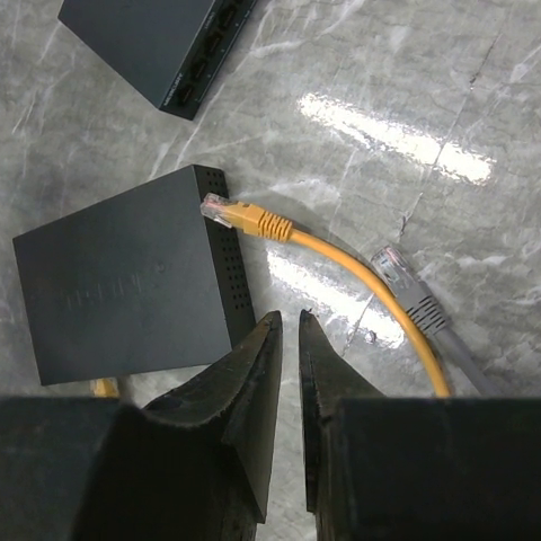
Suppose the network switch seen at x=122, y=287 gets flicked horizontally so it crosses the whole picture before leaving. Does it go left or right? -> right
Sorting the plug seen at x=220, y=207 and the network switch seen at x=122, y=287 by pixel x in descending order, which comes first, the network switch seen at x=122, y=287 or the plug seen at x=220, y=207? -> the plug
